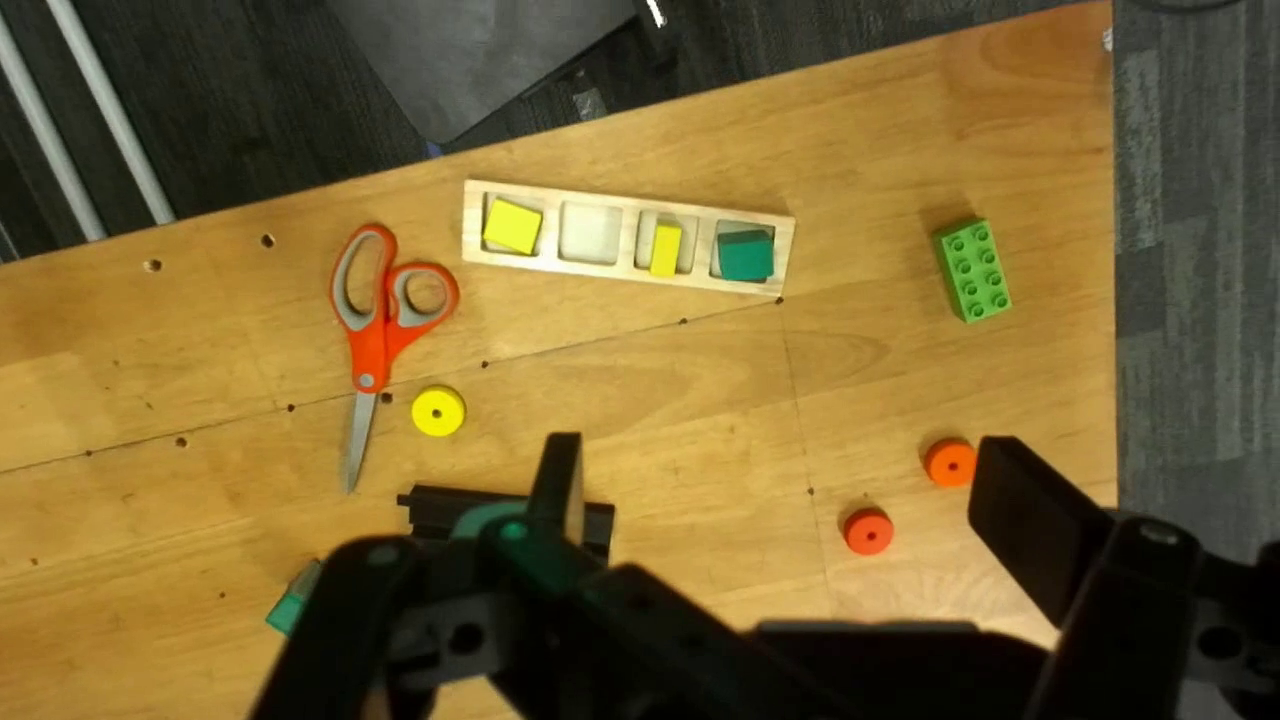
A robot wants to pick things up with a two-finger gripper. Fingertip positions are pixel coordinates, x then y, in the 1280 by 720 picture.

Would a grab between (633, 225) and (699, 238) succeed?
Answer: Yes

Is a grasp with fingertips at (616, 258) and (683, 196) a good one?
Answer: No

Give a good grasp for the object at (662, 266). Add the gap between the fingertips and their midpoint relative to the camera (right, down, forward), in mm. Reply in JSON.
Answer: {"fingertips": [[635, 241], [691, 250]], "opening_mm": 37, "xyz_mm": [14, -78, 488]}

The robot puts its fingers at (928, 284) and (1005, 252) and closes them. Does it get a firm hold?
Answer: Yes

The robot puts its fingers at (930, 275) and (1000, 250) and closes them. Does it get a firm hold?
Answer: Yes

